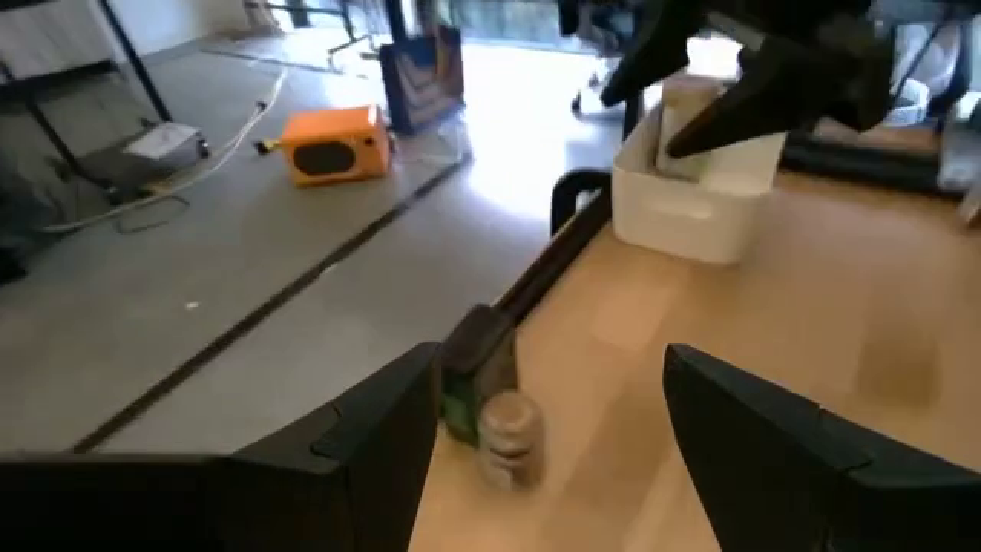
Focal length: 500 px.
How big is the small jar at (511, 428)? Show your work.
Actual size ≈ 6.2 cm
Edges: (511, 391), (511, 488)
Size in pixels = 488 - 391 = 97 px
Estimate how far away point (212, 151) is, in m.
2.847
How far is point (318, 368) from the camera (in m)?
1.550
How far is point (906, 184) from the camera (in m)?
0.522
